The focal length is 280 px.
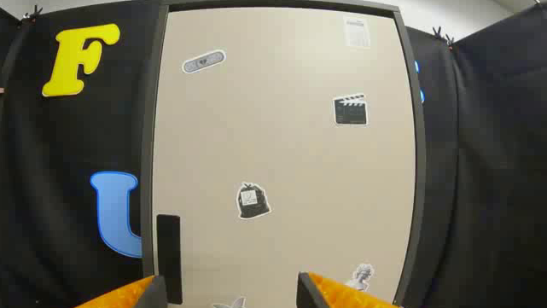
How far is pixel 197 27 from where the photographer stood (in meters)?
0.353

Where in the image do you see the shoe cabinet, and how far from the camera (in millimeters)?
(282, 199), 337 millimeters

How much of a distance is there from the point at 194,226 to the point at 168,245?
48mm

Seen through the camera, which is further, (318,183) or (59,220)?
(59,220)

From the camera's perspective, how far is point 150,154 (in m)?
0.336

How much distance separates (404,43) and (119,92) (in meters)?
0.773

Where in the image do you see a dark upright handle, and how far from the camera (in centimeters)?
(169,258), 32.6 centimeters

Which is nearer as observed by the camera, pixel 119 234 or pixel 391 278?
pixel 391 278

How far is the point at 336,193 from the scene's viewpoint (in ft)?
1.110

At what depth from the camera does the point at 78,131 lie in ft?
2.351

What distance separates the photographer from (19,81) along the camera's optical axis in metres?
0.670

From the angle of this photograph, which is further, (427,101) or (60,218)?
(427,101)

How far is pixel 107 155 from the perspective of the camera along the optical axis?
0.729 meters

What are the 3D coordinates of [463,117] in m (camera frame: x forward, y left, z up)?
(0.925, -0.771, 0.169)

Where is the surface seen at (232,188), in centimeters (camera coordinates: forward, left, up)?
(33.7, 4.9, -4.8)

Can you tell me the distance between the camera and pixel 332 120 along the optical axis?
345 millimetres

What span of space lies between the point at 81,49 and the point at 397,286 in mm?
1113

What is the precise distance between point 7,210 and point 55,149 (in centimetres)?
33.4

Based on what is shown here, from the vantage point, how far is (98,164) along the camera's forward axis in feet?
2.370
